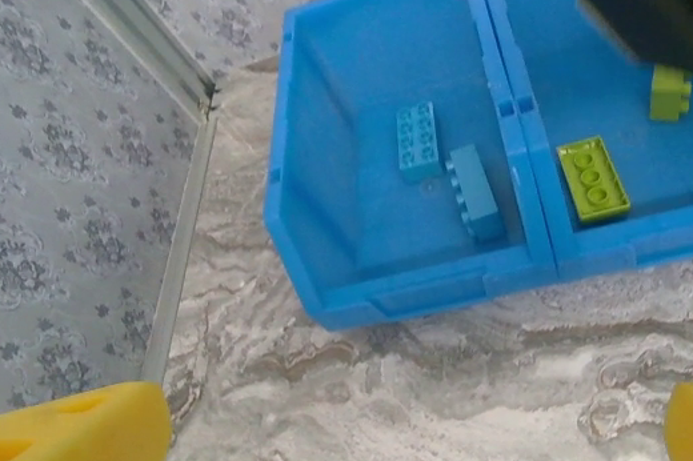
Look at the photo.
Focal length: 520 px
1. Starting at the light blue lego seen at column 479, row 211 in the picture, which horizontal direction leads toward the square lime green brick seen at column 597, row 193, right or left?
right
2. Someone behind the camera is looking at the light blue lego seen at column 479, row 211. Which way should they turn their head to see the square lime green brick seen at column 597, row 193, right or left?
right
